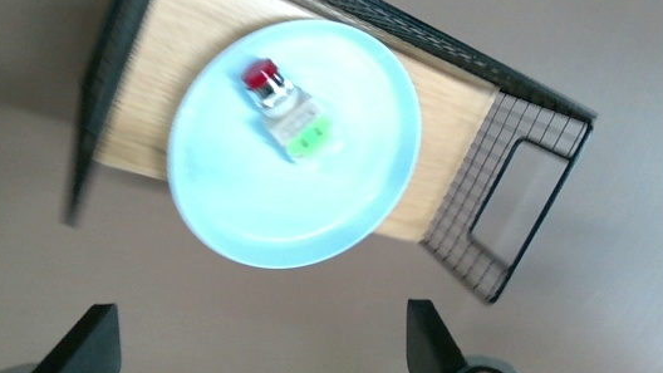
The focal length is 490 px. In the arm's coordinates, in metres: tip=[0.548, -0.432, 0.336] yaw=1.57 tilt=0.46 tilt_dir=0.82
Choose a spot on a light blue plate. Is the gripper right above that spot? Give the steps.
Light blue plate: at (265, 210)
Going straight down, the gripper lands at: (189, 129)
Error right in the picture ≈ 0.050 m
Error up in the picture ≈ -0.076 m
Picture right, in the arm's axes = (cos(yaw), sin(yaw)) = (cos(1.57), sin(1.57)) = (0.001, 1.000)
Picture up, in the arm's axes = (-sin(yaw), cos(yaw)) = (-1.000, 0.001)
Move = error right * picture right + error up * picture up = 0.050 * (0.001, 1.000) + (-0.076) * (-1.000, 0.001) = (0.076, 0.050) m
Goal = tip + move = (0.548, -0.432) + (0.076, 0.050) = (0.624, -0.382) m
Distance to move = sqrt(0.076^2 + 0.050^2) = 0.091 m
Lined up (within 0.02 m)? 0.091 >= 0.02, so no
